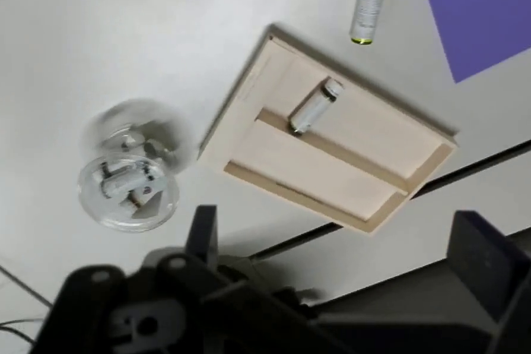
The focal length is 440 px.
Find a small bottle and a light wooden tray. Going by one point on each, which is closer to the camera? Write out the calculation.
Small bottle: pixel (321, 98), depth: about 51.0 cm
Light wooden tray: pixel (350, 170), depth: about 59.7 cm
Compare the depths: 51.0 < 59.7
Closer to the camera: small bottle
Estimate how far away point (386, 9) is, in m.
0.48
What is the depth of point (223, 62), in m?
0.50
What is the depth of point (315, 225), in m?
0.67
